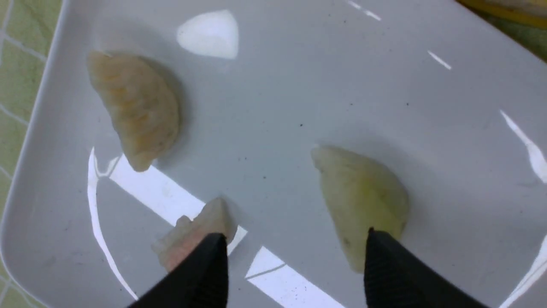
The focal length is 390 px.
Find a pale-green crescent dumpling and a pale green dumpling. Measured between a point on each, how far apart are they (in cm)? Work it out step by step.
Pale-green crescent dumpling: at (135, 93), depth ~ 17.4 cm
Pale green dumpling: at (365, 195), depth ~ 16.0 cm
Gap across the image ~ 10.9 cm
Depth gap = 17.4 - 16.0 = 1.4 cm
Distance = sqrt(gap across the image**2 + depth gap**2) = sqrt(10.9**2 + 1.4**2) = 11.0 cm
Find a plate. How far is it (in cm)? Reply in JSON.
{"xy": [388, 78], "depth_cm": 15.1}
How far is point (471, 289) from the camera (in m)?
0.169
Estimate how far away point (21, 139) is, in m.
0.215
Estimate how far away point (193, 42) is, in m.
0.168
